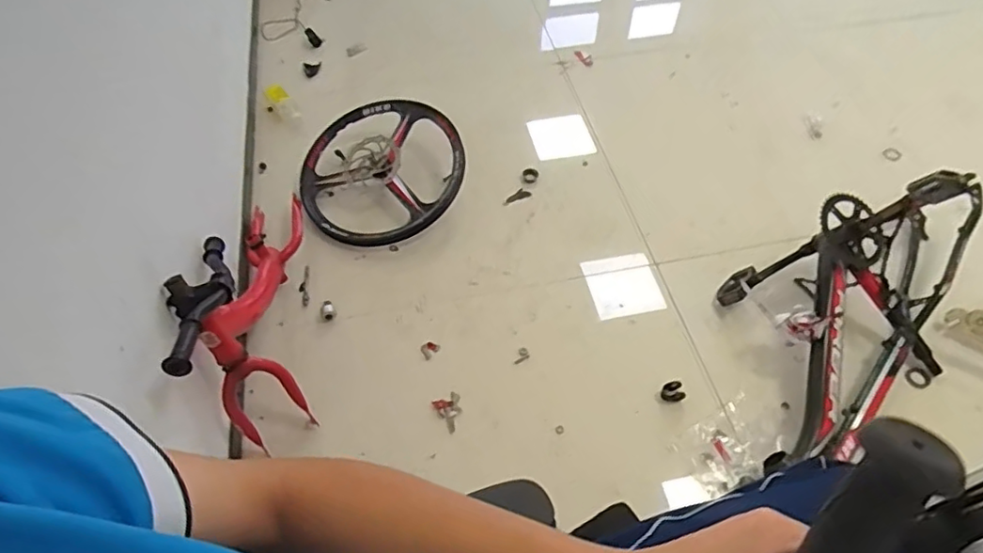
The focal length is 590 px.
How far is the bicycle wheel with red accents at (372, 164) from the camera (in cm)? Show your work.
Endpoints: (300, 174), (465, 174)
Real span: about 41.1 cm
Apparent span = 465 - 300 = 165 px
Depth = focal length * real span / apparent span = 590 * 41.1 / 165 = 147.0 cm
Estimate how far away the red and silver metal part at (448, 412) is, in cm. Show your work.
Endpoints: (433, 400), (454, 432)
Real span: about 7.4 cm
Apparent span = sqrt((454 - 433)^2 + (432 - 400)^2) = 38 px
Depth = focal length * real span / apparent span = 590 * 7.4 / 38 = 114.9 cm
